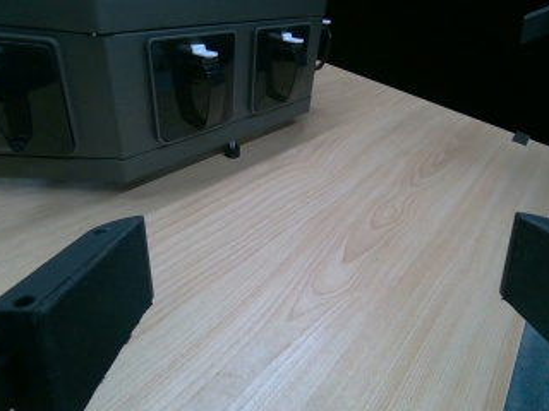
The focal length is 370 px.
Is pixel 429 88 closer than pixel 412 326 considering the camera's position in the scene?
No

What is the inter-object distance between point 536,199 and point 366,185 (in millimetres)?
218

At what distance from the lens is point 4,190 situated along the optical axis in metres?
0.341

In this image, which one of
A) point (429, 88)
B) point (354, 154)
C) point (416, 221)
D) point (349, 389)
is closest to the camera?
point (349, 389)

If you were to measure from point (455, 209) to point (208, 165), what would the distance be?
0.917ft

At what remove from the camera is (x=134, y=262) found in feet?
0.281

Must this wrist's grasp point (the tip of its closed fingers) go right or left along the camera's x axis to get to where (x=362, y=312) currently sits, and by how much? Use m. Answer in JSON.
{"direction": "right", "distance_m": 0.053}

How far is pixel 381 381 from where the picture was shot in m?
0.235

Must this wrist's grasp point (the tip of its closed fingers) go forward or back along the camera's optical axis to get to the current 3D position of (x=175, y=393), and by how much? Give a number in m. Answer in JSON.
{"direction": "forward", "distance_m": 0.103}

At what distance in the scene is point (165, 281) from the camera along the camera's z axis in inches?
11.02

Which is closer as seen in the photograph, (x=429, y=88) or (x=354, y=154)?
(x=354, y=154)

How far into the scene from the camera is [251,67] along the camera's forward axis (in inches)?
15.43

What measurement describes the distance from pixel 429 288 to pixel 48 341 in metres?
0.301

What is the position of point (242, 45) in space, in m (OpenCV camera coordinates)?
(-0.031, -0.160, 0.371)

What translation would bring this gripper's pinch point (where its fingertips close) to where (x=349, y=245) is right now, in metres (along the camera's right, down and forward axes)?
(0.054, 0.030, 0.226)

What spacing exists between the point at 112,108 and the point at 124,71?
3.1 centimetres

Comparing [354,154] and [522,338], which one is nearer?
[522,338]

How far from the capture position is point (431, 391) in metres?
0.233

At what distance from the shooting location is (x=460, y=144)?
0.553 metres

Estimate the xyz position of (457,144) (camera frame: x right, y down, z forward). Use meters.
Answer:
(0.277, -0.092, 0.552)

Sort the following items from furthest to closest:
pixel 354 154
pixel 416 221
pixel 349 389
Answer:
pixel 354 154, pixel 416 221, pixel 349 389

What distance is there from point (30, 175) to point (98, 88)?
10.9 cm

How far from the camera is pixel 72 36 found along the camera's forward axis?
0.268 m

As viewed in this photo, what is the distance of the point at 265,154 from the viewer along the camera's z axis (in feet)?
1.489

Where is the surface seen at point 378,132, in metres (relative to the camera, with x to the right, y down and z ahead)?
(0.156, -0.109, 0.553)

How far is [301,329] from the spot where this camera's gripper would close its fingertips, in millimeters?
168

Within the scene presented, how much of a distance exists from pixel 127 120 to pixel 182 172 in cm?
9.8
